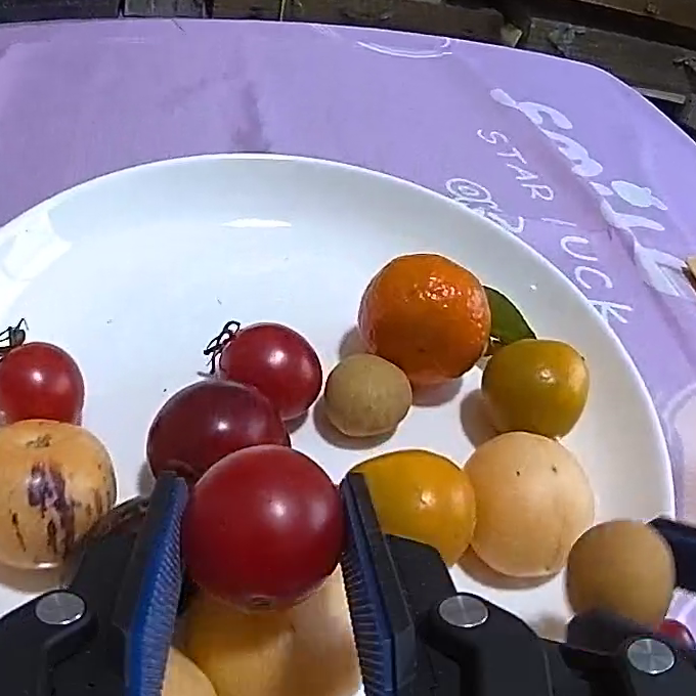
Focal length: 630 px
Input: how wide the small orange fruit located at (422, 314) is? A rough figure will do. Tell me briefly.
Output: 0.05 m or so.
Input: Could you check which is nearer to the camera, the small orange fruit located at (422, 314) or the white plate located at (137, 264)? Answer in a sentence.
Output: The small orange fruit is closest.
